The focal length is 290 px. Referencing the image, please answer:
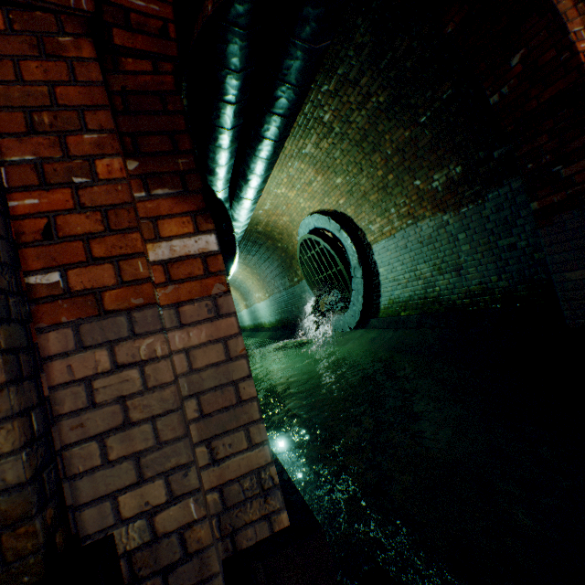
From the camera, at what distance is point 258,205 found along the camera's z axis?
891 centimetres

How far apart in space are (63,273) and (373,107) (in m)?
5.12

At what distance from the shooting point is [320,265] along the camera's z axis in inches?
333

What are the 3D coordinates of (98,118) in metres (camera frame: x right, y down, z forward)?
(-0.70, -0.63, 1.06)

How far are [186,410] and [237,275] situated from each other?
711 inches

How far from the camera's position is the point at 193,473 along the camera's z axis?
1004mm

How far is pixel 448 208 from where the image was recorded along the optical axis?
4582 millimetres

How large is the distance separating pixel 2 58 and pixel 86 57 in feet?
0.83

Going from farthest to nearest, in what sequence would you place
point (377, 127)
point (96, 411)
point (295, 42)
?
point (377, 127) > point (295, 42) > point (96, 411)

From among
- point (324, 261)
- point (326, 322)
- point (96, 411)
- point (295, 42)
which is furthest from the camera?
point (326, 322)

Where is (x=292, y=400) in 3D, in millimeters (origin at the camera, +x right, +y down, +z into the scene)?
(-7, 1768, 4773)

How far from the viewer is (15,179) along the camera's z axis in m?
0.96

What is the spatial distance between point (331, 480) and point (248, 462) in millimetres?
1292

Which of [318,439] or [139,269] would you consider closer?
[139,269]

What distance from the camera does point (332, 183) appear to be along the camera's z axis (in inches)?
263

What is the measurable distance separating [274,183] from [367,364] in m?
5.05

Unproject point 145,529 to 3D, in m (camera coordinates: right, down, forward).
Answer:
(-0.47, 0.76, 0.94)

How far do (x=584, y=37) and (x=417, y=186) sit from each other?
2.62 meters

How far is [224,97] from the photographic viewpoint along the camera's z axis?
372 centimetres

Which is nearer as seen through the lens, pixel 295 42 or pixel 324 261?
pixel 295 42

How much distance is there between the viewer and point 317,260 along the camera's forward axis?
845 centimetres

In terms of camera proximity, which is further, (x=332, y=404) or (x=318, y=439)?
(x=332, y=404)

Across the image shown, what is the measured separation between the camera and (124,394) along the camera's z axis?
0.97 meters
